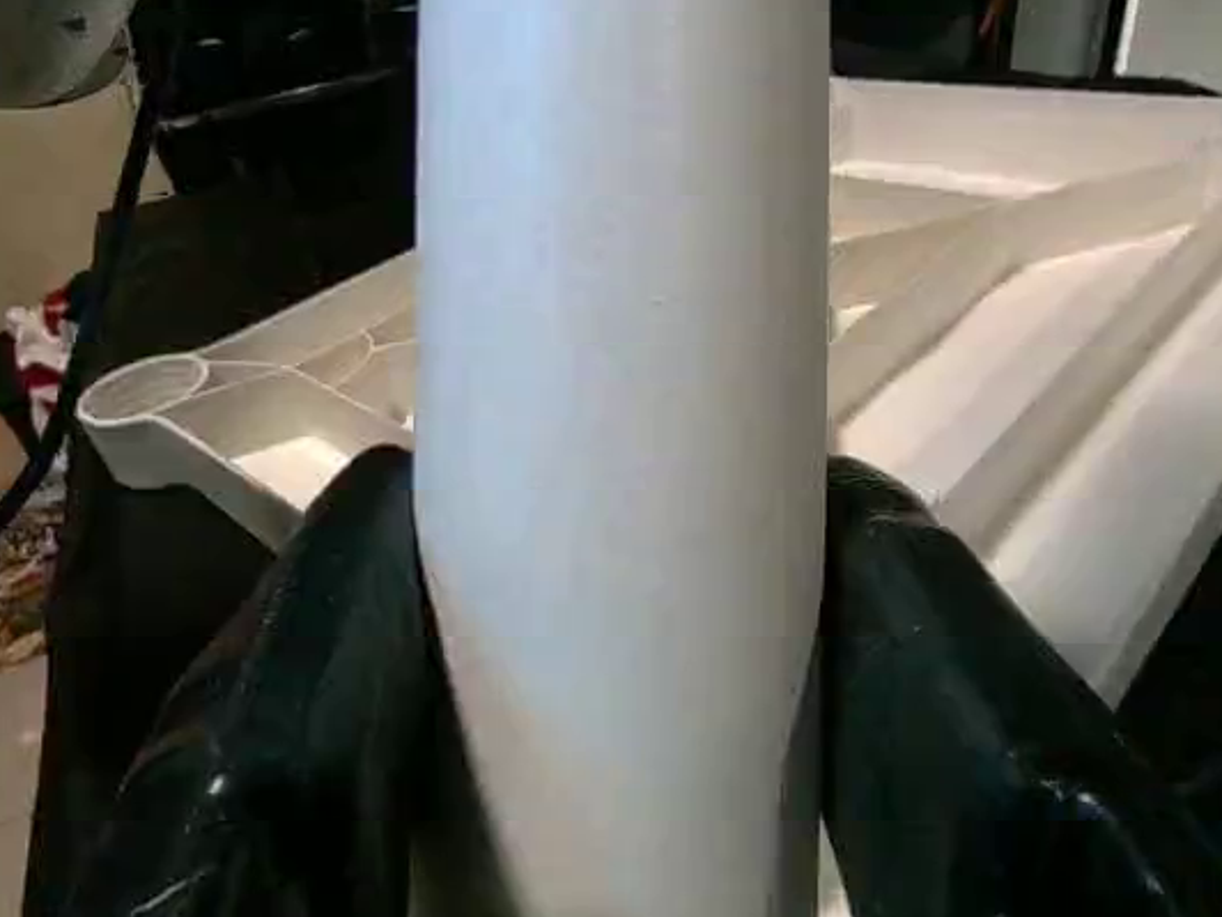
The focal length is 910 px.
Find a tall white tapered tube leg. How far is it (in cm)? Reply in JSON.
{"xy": [623, 111], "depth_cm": 7.9}
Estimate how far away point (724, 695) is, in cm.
8.4
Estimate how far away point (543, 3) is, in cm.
7.9
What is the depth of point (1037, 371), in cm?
34.8
